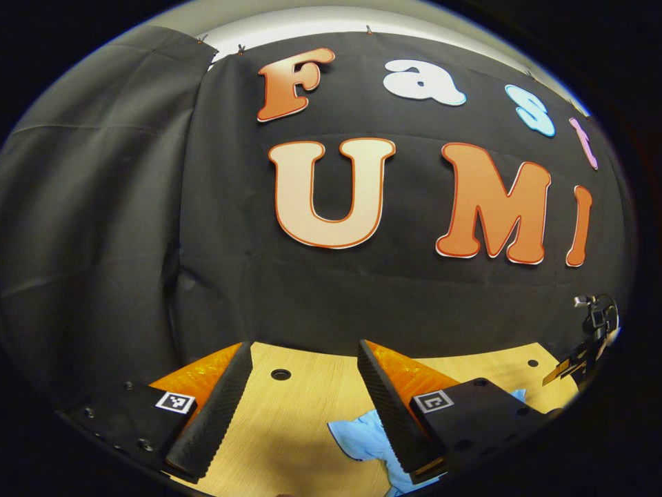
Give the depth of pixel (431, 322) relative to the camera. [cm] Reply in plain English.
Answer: The z-distance from the camera to pixel (431, 322) is 55.8 centimetres.
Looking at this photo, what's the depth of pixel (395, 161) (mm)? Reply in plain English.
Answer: Pixel (395, 161) is at a depth of 485 millimetres.
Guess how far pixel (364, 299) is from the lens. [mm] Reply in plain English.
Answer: The range from the camera to pixel (364, 299) is 577 millimetres.
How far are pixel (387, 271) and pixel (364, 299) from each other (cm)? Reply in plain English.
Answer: Measured point to point, pixel (387, 271) and pixel (364, 299) are 10.9 centimetres apart.
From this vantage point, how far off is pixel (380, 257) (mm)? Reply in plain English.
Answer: Looking through the camera, pixel (380, 257) is about 545 millimetres away.
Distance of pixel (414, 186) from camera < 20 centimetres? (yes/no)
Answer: no
